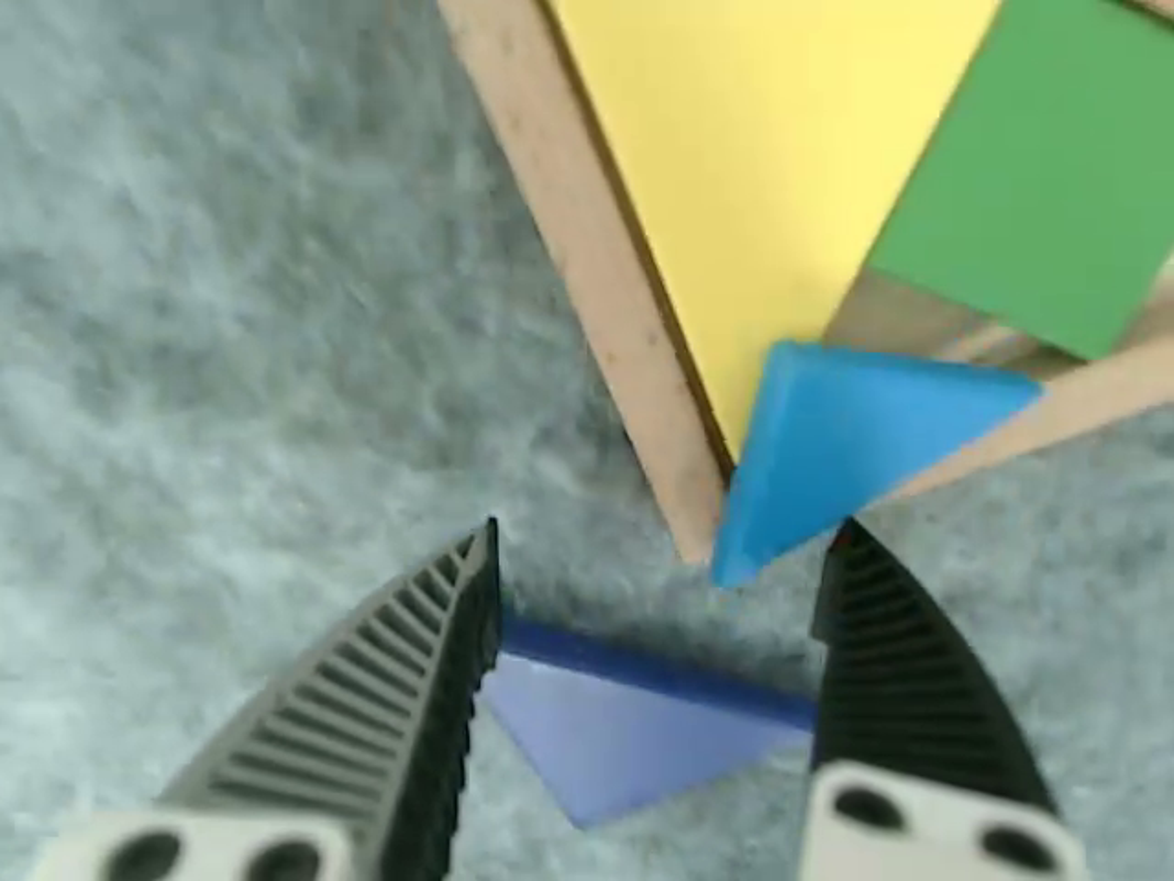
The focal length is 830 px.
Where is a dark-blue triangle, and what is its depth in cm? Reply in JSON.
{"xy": [615, 725], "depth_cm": 12.9}
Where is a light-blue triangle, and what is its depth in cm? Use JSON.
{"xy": [833, 452], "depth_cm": 9.7}
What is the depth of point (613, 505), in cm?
12.0
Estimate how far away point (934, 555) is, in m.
0.12
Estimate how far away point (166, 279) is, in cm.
10.7
